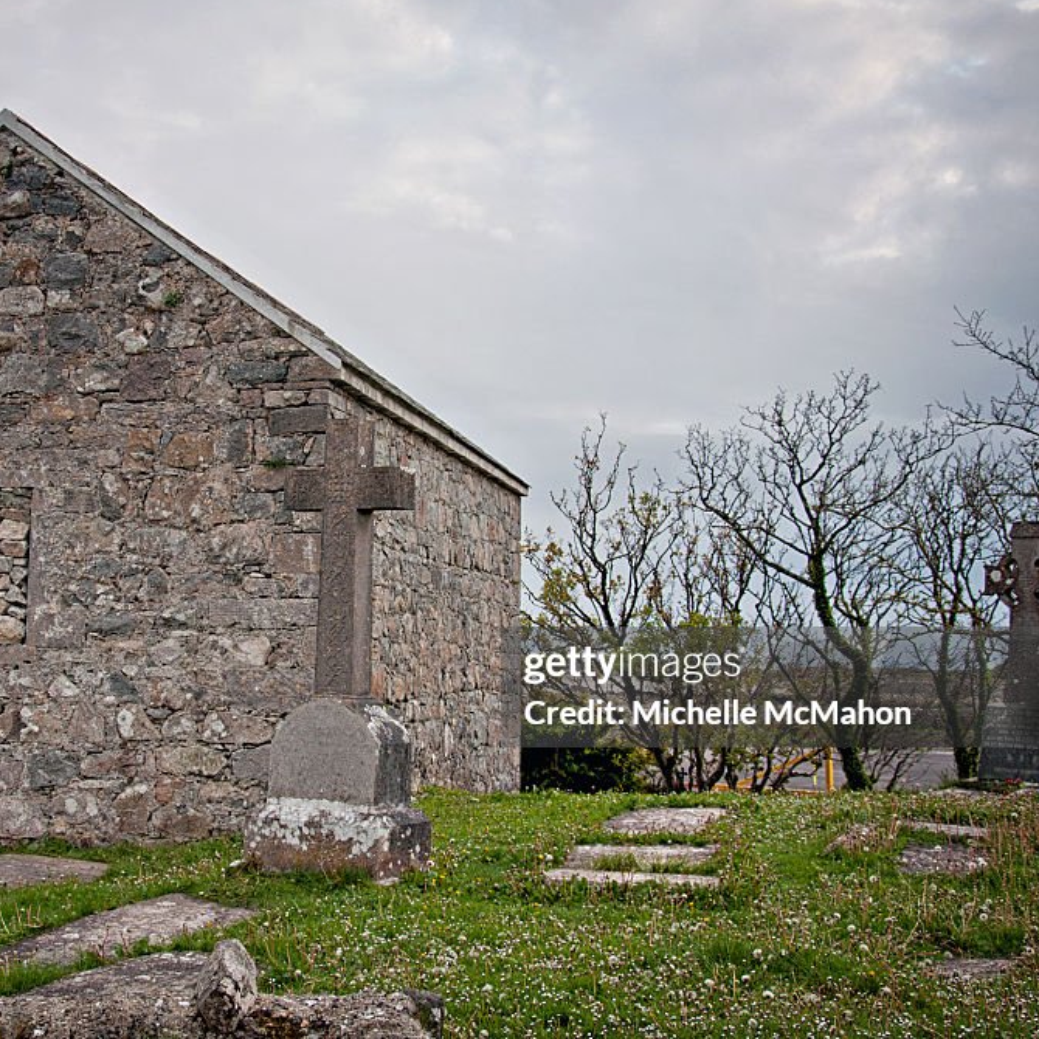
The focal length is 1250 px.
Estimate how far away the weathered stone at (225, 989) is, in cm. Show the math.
Endpoints: (248, 952), (203, 1032)
Physical span ≈ 30.5 cm
Apparent span = √((248 − 203)² + (1032 − 952)²) = 92 px
Depth = focal length × physical span ÷ apparent span = 1250 × 30.5 ÷ 92 = 414.4 cm
